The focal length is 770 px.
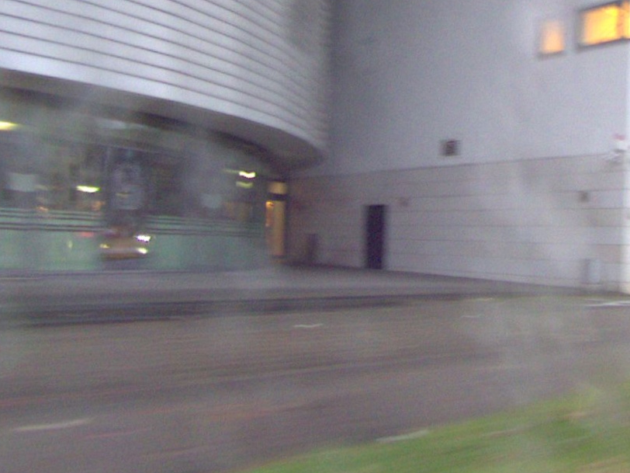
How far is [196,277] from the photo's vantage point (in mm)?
16470

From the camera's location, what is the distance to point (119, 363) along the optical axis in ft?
25.3

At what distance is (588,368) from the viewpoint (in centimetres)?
803

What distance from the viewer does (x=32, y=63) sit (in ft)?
42.4

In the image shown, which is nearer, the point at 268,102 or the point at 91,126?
the point at 91,126

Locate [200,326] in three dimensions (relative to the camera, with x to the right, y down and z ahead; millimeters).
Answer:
(-1518, 1169, 10541)

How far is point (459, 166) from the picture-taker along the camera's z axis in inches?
946

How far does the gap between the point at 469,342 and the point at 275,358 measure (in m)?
2.88

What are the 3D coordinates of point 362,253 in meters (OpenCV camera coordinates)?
(1.78, 0.59, 28.09)

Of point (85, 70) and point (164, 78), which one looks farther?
point (164, 78)

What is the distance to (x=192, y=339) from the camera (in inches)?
360

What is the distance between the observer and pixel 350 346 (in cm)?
915

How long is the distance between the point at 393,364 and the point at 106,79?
8288mm

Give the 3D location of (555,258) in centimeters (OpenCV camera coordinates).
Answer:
(669, 58, 2087)

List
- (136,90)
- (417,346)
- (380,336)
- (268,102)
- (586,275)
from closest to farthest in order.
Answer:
(417,346)
(380,336)
(136,90)
(268,102)
(586,275)

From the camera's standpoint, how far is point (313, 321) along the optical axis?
11.2 metres

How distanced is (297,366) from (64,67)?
7.85 m

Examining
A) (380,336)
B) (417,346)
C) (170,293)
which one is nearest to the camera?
(417,346)

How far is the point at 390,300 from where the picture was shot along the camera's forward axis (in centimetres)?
1420

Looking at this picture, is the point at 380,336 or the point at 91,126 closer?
the point at 380,336

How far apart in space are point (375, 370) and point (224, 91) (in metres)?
9.73

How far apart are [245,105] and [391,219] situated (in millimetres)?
11020

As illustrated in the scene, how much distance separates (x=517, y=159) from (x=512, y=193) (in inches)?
37.5
